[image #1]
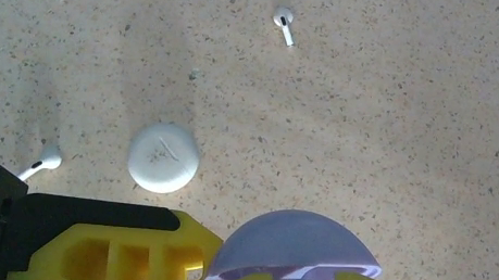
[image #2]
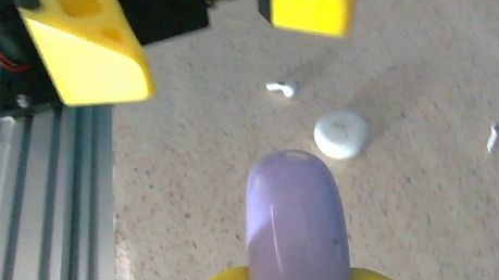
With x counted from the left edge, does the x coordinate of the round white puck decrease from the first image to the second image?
no
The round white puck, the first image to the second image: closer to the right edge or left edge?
right edge
